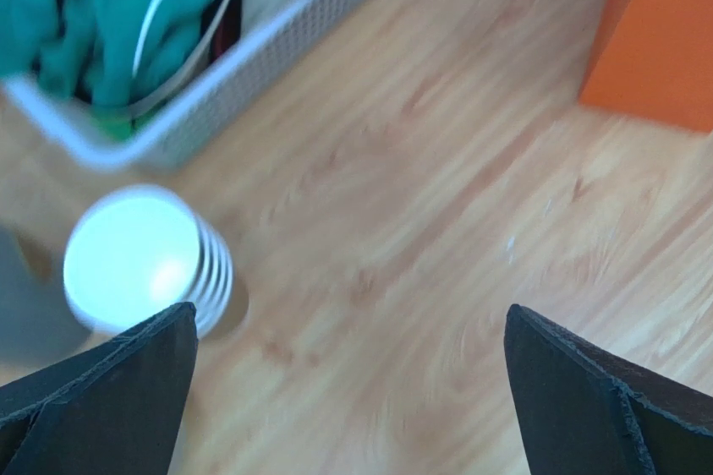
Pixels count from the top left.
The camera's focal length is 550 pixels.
Query: In the wrist camera image, does the white basket located at (222, 92) need to be moved right or left to be at the grey holder located at (1, 320)?
[A] right
[B] left
Result: [B] left
Query: gripper goes 10 centimetres forward, fingertips past the white basket located at (222, 92)?
[A] No
[B] Yes
Result: [A] No
Query: With the white basket located at (222, 92) as the fixed target, is the grey holder located at (1, 320) moved down or up in the image?
[A] down
[B] up
Result: [B] up
